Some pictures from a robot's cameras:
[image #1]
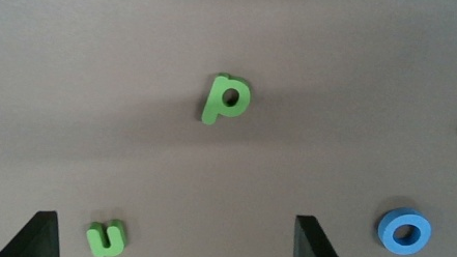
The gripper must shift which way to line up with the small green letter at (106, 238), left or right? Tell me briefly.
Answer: Should be left.
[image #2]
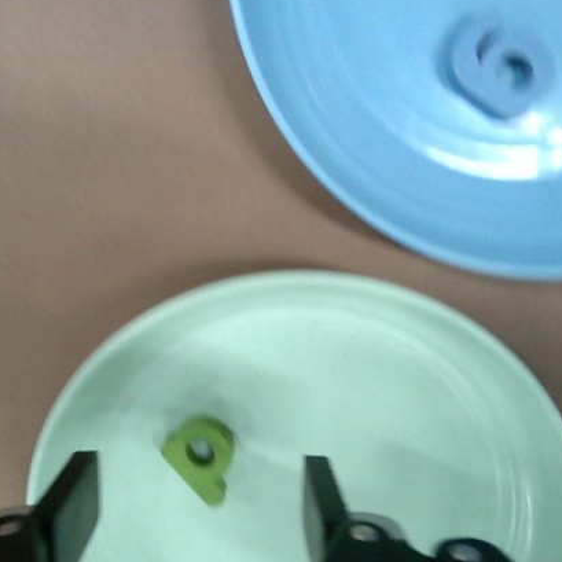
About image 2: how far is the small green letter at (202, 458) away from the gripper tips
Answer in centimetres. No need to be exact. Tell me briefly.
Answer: roughly 4 centimetres
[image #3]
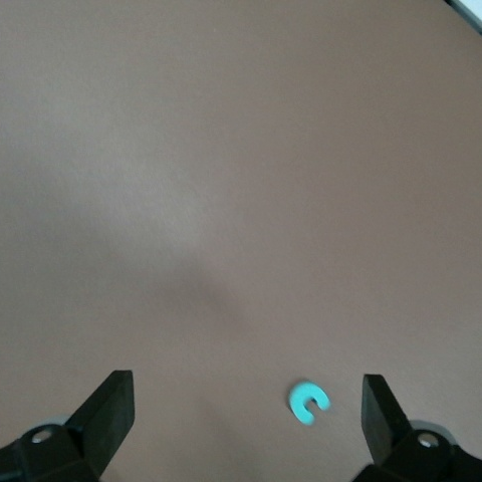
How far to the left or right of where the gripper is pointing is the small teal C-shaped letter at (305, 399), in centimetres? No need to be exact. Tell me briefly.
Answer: Probably 3 centimetres right.
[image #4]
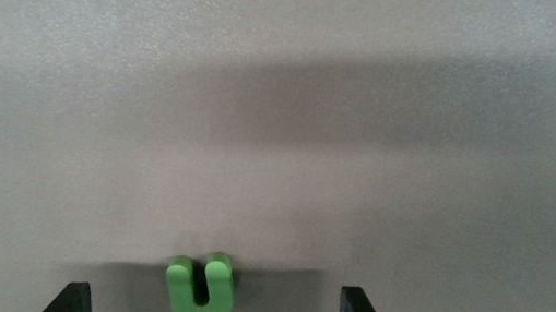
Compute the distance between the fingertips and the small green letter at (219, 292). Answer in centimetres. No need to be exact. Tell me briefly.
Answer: Close to 1 centimetre.
